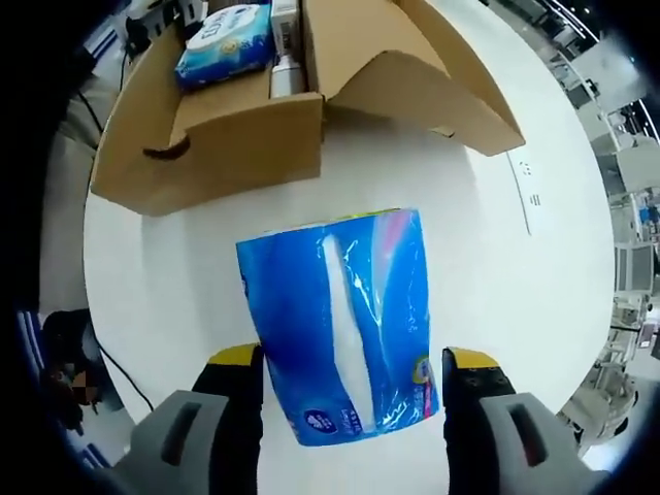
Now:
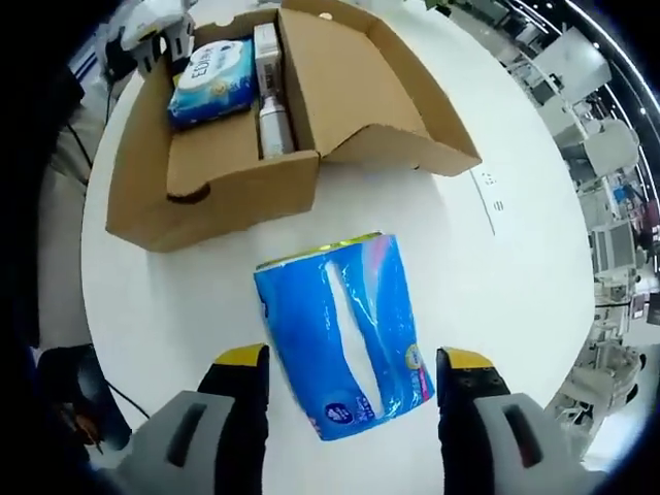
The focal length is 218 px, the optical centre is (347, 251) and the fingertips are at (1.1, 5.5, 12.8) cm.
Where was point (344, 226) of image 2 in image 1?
[361, 201]
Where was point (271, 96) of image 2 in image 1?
[287, 54]
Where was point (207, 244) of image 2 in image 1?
[203, 210]
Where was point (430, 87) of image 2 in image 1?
[460, 45]
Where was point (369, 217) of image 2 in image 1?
[391, 191]
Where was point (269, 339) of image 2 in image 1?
[253, 327]
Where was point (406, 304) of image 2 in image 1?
[423, 302]
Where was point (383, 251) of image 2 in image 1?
[400, 230]
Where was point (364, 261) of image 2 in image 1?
[375, 241]
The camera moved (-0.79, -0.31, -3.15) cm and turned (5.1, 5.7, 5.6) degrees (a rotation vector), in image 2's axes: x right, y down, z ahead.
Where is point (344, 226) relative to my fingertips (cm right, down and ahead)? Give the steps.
In image 1: (361, 201)
Lens distortion: small
With the camera's turn undone = (361, 201) rotated by (-5.1, -5.7, -5.6) degrees = (335, 221)
Disparity in x = 335 - 344 = -9 px, too small to triangulate
Depth by eye ≈ 20.0 cm
Right of the camera = (x - centre x) · depth / focal length = (344 - 347) · 20.0 / 218 = -0.3 cm
Down from the camera = (y - centre y) · depth / focal length = (226 - 251) · 20.0 / 218 = -2.3 cm
From the fingertips = (right, down, depth) - fingertips = (-0.3, -2.3, 20.0) - (1.1, 5.5, 12.8) = (-1.4, -7.8, 7.2) cm
Between the fingers? no
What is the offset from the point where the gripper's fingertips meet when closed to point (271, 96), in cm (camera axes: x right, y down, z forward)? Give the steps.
In image 1: (287, 54)
Lens distortion: too large to triangulate
Depth by eye ≈ 17.8 cm
Right of the camera ≈ -8.1 cm
Down from the camera ≈ -16.6 cm
From the fingertips = (right, down, depth) - fingertips = (-8.1, -16.6, 17.8) - (1.1, 5.5, 12.8) = (-9.2, -22.1, 5.0) cm
Between the fingers? no
